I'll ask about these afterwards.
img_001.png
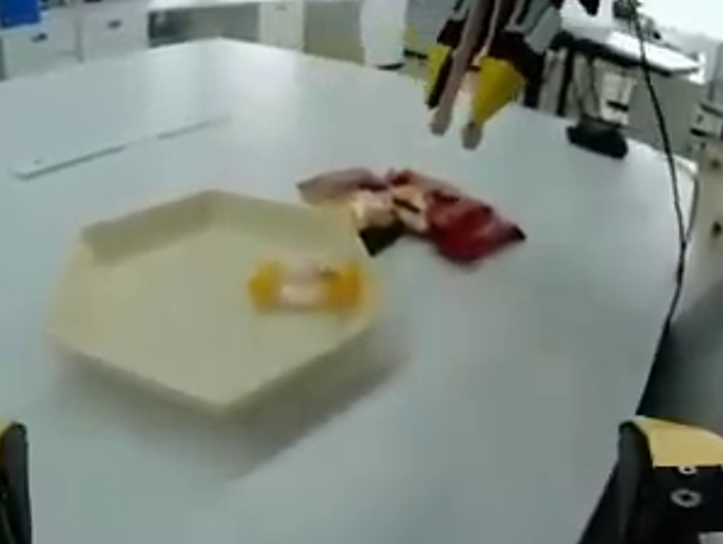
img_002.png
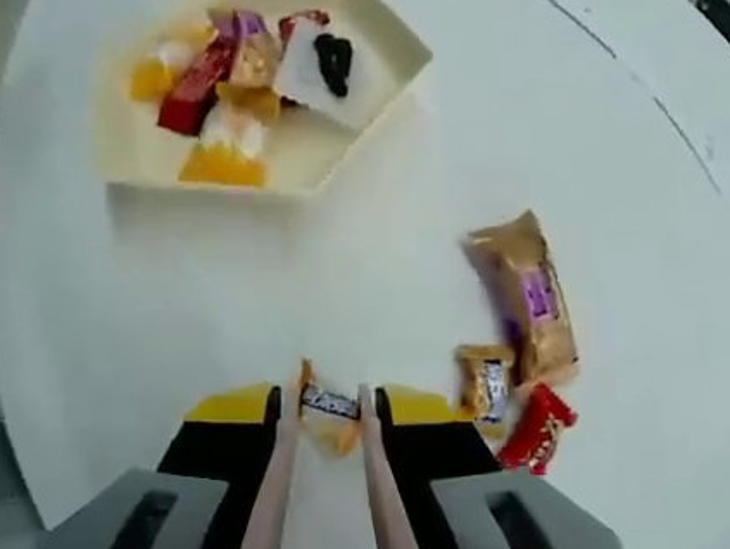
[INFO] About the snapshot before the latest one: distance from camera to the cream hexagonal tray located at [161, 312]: 0.31 metres
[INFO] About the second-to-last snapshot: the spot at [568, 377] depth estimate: 0.30 metres
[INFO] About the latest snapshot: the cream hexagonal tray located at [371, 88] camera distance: 0.20 metres
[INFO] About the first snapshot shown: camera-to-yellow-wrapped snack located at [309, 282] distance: 0.33 metres
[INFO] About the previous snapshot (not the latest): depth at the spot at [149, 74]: 0.88 metres
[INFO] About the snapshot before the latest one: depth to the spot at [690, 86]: 2.21 metres
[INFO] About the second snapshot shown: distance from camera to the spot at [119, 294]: 0.16 metres
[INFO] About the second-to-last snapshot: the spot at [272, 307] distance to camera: 0.33 metres
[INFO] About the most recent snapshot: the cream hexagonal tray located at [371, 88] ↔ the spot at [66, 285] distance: 0.22 metres
